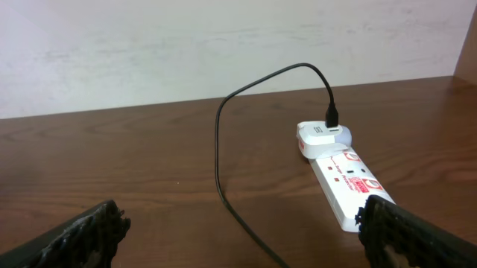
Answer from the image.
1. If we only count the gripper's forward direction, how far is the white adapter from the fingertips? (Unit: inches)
Roughly 6.7 inches.
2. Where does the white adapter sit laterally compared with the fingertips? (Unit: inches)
Right by 5.3 inches.
